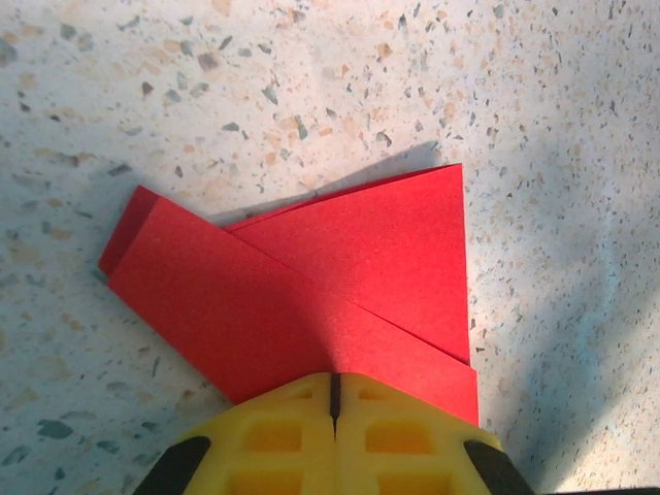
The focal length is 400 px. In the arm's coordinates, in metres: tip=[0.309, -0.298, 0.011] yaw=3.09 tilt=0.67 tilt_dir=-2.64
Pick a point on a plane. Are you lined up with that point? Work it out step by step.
Plane: pixel (309, 278)
Where the gripper would land if lowered vertically: (329, 389)
Offset right in the image ≈ -0.007 m
Offset up in the image ≈ 0.029 m
Image right, in the arm's axes = (cos(yaw), sin(yaw)) = (cos(3.09), sin(3.09)) = (-0.999, 0.052)
Image up, in the arm's axes = (-sin(yaw), cos(yaw)) = (-0.052, -0.999)
Move = offset right × image right + offset up × image up = -0.007 × (-0.999, 0.052) + 0.029 × (-0.052, -0.999) = (0.005, -0.029) m
Goal = tip + move = (0.309, -0.298) + (0.005, -0.029) = (0.314, -0.327) m
Distance to move = √(0.005² + (-0.029)²) = 0.029 m
Lined up (within 0.02 m)? 0.029 ≥ 0.02, so no
